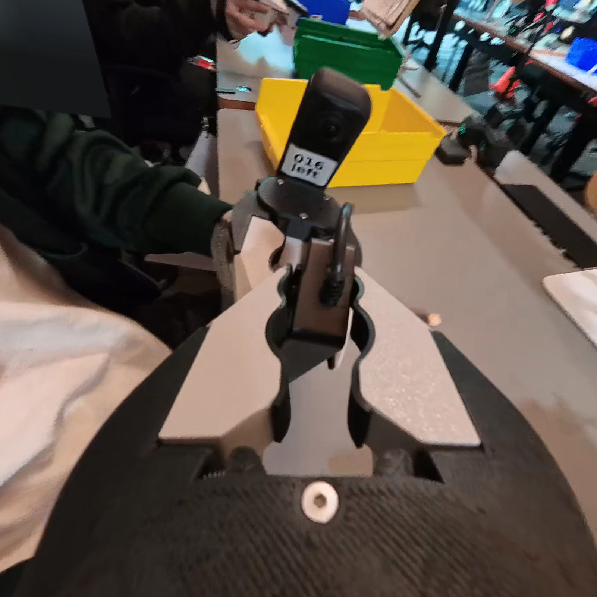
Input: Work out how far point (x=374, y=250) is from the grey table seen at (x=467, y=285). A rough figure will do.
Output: Roughly 15 cm
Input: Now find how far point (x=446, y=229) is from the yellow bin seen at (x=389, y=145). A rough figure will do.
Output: Roughly 17 cm
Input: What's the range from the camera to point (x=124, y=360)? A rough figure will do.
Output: Roughly 31 cm
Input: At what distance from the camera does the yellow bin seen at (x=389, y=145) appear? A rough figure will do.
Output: Roughly 49 cm
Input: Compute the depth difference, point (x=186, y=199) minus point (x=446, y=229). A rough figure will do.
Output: Roughly -15 cm
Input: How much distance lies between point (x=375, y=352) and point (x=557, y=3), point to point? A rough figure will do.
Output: Roughly 253 cm
